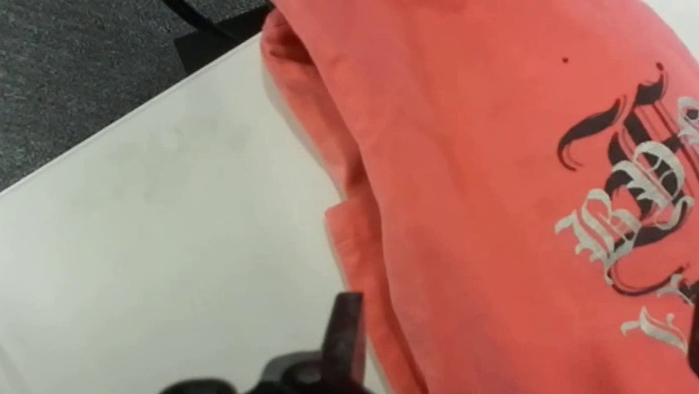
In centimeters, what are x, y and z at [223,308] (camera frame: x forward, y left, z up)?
(29.3, 5.9, -5.3)

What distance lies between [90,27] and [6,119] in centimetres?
20.5

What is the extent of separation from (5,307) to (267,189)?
136 millimetres

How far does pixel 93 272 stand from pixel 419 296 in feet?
0.52

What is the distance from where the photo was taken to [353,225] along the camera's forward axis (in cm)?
27.2

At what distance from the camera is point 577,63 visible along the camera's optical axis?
9.12 inches

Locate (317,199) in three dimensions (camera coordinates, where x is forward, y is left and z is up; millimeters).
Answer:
(289, 15, -2)

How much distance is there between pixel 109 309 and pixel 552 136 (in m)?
0.22

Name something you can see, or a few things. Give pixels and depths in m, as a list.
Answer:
- coral-red fabric sweatshirt (495,183): 0.229 m

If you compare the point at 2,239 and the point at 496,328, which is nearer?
the point at 496,328

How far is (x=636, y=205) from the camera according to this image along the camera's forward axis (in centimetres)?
21.6

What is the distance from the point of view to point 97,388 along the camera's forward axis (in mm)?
299

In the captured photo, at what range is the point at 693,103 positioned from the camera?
22.5 cm

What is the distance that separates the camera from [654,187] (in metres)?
0.22

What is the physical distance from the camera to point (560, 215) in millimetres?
221

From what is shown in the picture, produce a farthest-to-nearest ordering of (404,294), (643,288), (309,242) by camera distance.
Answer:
(309,242)
(404,294)
(643,288)

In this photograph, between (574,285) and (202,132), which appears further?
(202,132)

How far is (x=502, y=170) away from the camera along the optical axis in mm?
230
